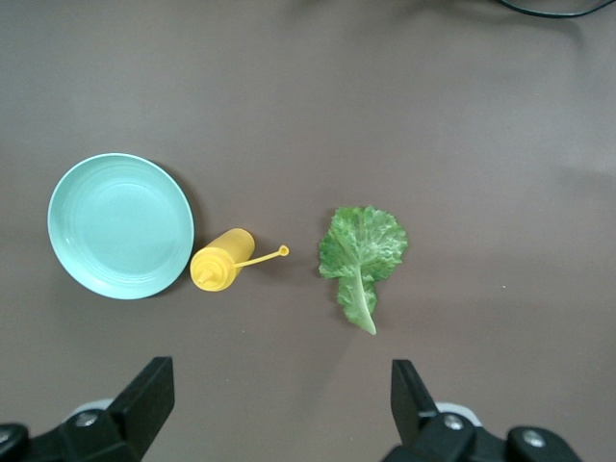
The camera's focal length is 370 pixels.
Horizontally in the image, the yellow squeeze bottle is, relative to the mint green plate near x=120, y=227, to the right.
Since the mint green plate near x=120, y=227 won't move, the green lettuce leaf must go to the left in the image to meet it.
